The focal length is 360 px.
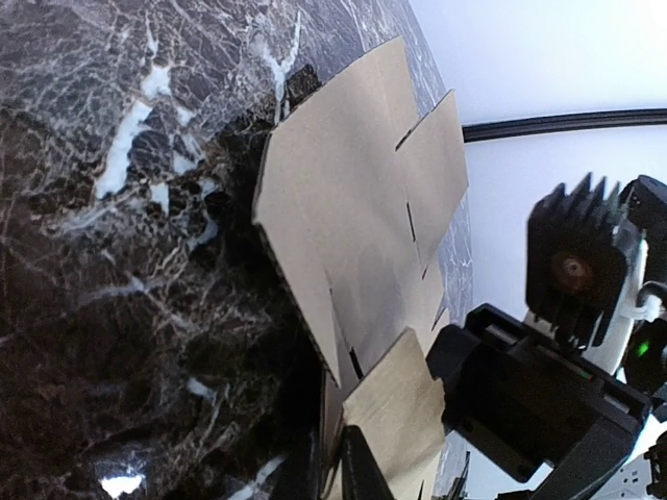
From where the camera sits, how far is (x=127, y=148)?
6.9 centimetres

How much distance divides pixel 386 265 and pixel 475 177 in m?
0.684

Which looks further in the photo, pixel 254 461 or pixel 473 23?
pixel 473 23

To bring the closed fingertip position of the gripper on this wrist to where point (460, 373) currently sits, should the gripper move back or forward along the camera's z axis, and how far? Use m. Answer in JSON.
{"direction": "forward", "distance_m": 0.045}

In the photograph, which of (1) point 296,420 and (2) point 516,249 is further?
(2) point 516,249

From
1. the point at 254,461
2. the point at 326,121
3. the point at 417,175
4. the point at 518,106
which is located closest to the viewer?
the point at 254,461

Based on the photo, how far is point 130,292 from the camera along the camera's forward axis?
0.226 feet

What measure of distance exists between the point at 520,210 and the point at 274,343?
29.76 inches

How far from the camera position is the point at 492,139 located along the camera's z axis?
0.763m

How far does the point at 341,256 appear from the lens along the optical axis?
14.6cm

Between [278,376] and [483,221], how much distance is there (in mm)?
738

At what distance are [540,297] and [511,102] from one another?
0.717 meters

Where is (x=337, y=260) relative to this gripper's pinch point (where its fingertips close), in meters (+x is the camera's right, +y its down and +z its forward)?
(0.003, -0.050, 0.051)

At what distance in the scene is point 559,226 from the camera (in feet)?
0.289

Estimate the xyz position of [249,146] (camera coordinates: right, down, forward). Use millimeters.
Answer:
(-24, -33, 107)

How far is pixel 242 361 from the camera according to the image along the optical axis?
0.098 meters

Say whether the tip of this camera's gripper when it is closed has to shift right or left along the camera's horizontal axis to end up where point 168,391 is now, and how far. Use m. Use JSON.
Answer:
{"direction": "left", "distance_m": 0.039}

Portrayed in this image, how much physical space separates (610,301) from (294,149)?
0.115 metres

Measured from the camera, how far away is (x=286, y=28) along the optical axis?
0.424 ft

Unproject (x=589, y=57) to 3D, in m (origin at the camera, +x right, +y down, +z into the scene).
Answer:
(0.495, -0.362, 0.472)

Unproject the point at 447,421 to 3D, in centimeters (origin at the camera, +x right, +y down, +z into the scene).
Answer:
(6.0, 8.2, 15.3)

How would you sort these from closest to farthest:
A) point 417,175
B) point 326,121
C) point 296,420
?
point 296,420 → point 326,121 → point 417,175

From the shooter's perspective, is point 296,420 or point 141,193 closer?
point 141,193

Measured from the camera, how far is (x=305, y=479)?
0.064 m

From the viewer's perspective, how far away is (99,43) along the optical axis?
6.0cm

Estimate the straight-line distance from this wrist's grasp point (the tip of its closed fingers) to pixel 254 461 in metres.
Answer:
0.027
